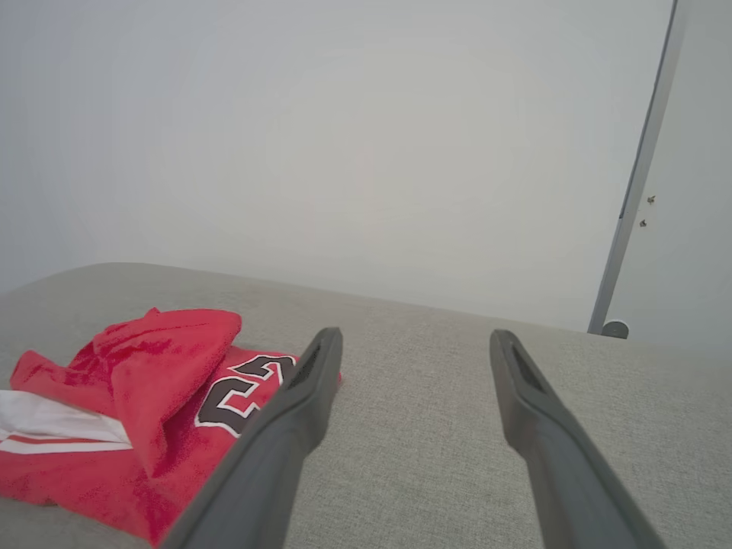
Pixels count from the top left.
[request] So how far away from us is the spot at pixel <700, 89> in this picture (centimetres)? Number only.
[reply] 44.6
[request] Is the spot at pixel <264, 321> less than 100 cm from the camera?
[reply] Yes.
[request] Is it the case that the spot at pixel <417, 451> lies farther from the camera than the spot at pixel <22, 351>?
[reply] No.
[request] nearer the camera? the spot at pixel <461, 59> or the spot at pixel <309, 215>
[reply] spot at pixel <461, 59>
